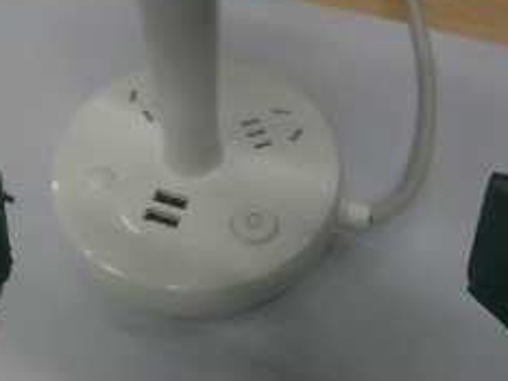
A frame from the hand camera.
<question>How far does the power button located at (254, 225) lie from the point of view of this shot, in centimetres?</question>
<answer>17.1 cm</answer>
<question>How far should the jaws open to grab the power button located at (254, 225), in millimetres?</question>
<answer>16 mm</answer>
